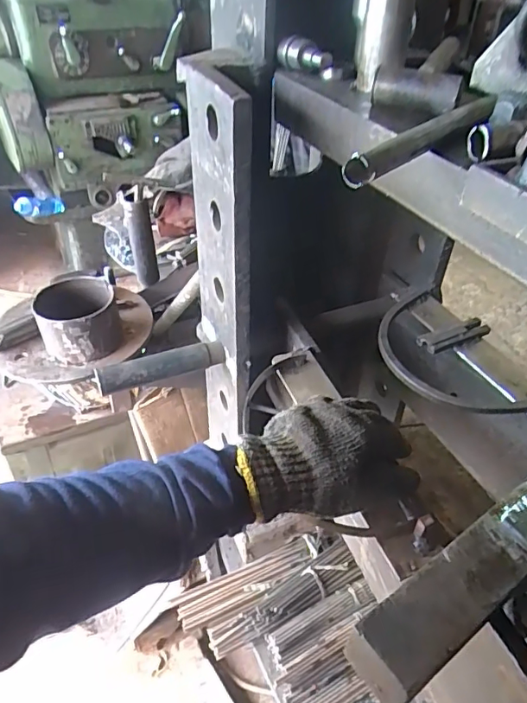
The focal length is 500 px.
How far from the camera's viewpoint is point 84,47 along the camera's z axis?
6.176 ft

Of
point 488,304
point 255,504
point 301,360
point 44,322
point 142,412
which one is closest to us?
point 255,504

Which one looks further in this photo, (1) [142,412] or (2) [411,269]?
(1) [142,412]

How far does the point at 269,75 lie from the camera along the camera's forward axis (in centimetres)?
51.5

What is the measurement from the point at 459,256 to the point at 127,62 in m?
1.756

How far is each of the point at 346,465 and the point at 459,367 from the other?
330mm

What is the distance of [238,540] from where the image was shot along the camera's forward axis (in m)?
0.982

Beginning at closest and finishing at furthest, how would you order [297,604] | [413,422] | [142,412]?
[297,604]
[142,412]
[413,422]

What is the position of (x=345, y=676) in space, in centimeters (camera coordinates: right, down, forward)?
(13.7, 54.5, 83.1)

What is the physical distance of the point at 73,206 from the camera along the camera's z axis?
2.374m

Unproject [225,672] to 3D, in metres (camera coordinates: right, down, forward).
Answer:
(-0.088, 0.760, 1.186)

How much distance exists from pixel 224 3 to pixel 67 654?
1.393m

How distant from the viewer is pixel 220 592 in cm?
92.9

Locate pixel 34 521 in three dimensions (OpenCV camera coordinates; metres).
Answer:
(-0.143, 0.106, 0.319)

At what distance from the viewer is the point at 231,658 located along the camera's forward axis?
1198 millimetres

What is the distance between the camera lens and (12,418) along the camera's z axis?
110.4cm

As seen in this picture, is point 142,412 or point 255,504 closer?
point 255,504

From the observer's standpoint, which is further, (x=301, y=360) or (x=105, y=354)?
(x=105, y=354)

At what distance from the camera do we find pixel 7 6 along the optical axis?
181.7 cm

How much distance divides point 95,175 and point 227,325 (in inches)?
74.81

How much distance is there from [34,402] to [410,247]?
88.4 centimetres

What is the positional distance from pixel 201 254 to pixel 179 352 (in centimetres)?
12.5

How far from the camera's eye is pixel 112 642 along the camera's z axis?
1269 mm
